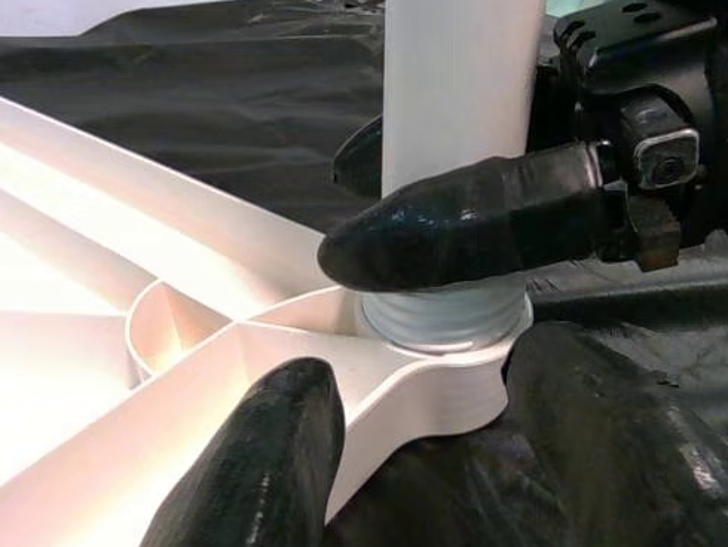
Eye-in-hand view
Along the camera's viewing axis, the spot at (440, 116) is 12 cm out.
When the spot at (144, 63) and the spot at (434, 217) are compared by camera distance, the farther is the spot at (144, 63).
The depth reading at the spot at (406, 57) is 12 cm.
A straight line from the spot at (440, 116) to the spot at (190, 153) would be 22 cm long.
